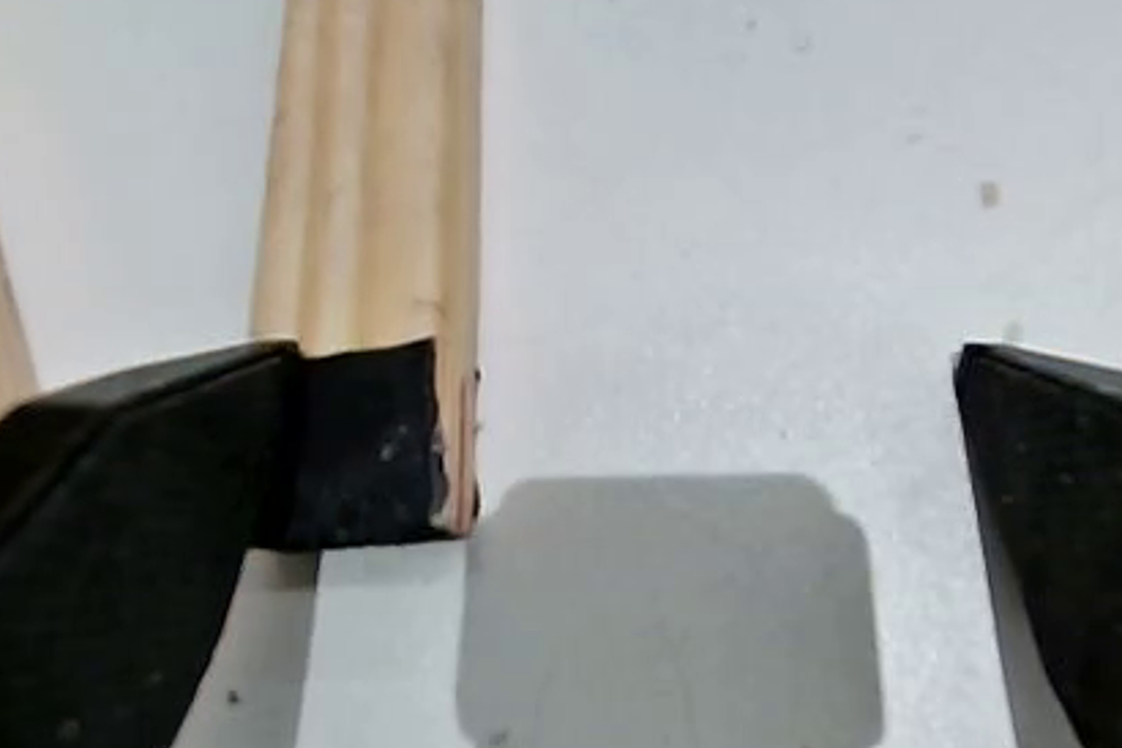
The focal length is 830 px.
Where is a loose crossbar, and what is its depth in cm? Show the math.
Pixel: (378, 47)
Edge pixels: (276, 98), (478, 100)
Apparent span = √((478 − 276)² + (100 − 98)²) = 202 px
Physical span ≈ 2.6 cm
Distance from the camera = focal length × physical span ÷ apparent span = 830 × 2.6 ÷ 202 = 10.7 cm
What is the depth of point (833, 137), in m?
0.107
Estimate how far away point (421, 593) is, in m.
0.094
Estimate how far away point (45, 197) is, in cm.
11.9
